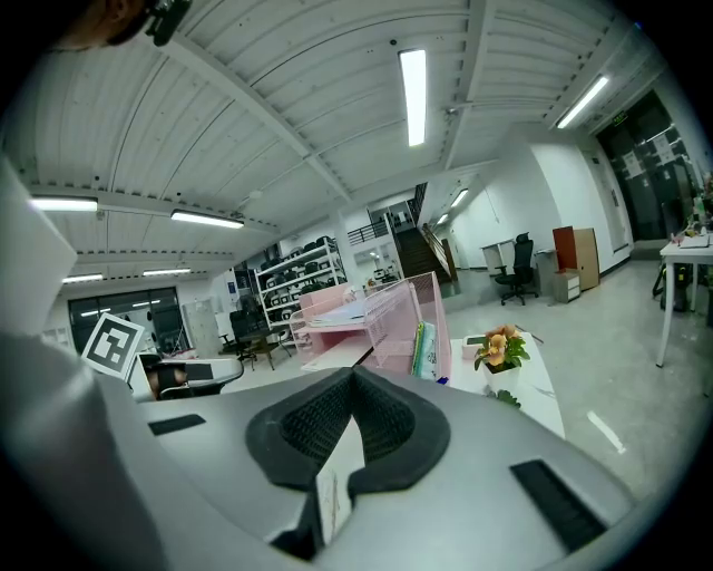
Q: What depth does the camera see pixel 490,171 at? [m]
A: 2.78 metres
Q: How far away from the viewer does pixel 453,331 sit? [m]
A: 2.16 metres
Q: Say the depth of pixel 310,247. [m]
A: 3.35 metres
Q: Compute the depth of pixel 467,161 in camera coordinates. [m]
A: 2.62 metres
Q: Let me know the depth of pixel 335,350. [m]
A: 0.43 metres
